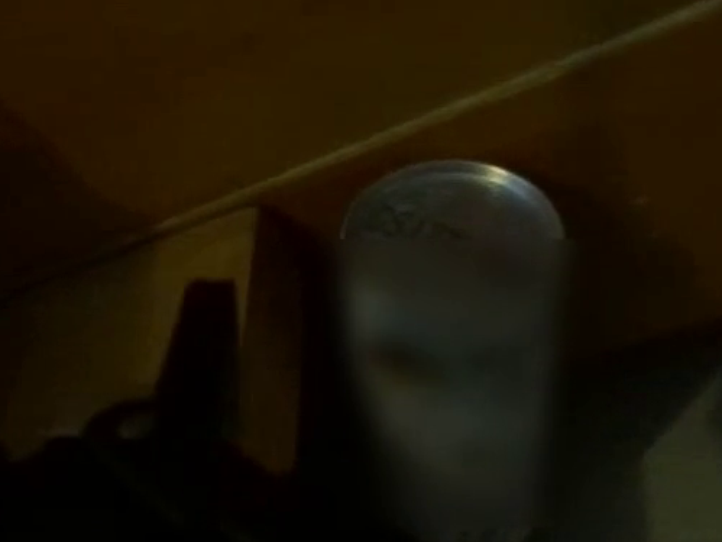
Compare the presumed white bottle at (x=452, y=345) with the surface at (x=695, y=402): which one is closer to the camera? Reply in plain English. Between the surface at (x=695, y=402) and the presumed white bottle at (x=452, y=345), the nearer to the camera turns out to be the presumed white bottle at (x=452, y=345).
Compare the surface at (x=219, y=202) with the surface at (x=715, y=384): which one is closer to the camera? Reply in plain English. Between the surface at (x=715, y=384) and the surface at (x=219, y=202), the nearer to the camera turns out to be the surface at (x=219, y=202).
Compare the surface at (x=84, y=205) with the surface at (x=410, y=325): which one is closer to the camera? Reply in plain English. Between the surface at (x=410, y=325) and the surface at (x=84, y=205), the nearer to the camera turns out to be the surface at (x=410, y=325).
